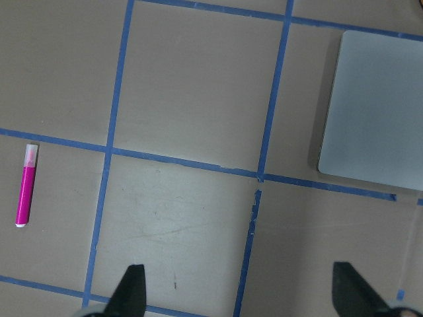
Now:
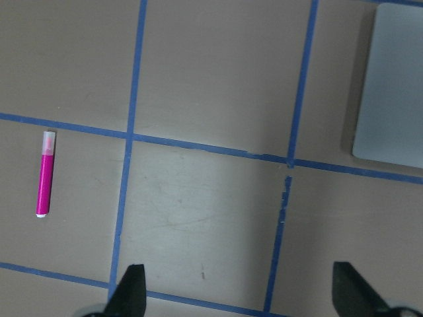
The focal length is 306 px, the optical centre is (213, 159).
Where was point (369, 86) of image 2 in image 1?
[332, 107]
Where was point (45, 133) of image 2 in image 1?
[28, 145]
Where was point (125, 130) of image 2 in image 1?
[104, 144]
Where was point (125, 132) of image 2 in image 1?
[104, 146]
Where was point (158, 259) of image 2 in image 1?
hidden
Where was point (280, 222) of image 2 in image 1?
[250, 234]
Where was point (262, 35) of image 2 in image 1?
[234, 58]
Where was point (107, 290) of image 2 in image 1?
[82, 299]
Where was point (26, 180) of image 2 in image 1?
[8, 190]
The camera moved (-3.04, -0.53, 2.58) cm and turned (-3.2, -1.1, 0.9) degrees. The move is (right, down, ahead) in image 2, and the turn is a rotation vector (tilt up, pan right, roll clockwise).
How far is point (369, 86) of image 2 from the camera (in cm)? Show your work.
Match in image 1: (332, 107)
Lens distortion: small
Without the rotation = (332, 107) rotated by (3.2, 1.1, -0.9) degrees = (339, 87)
Shift in x = 339 - 369 = -30 px
Pixels from centre = 339 - 213 = 126 px
Depth = (focal length * move right - pixels from centre * move ahead) / shift = (306 * (-3.04) - 126 * 2.58) / (-30) = (-930.24 - 325.08) / (-30) = -1255.32 / (-30) = 41.8 cm
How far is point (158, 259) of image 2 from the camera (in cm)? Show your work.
Match in image 1: hidden, so can't triangulate
Depth: about 47.4 cm
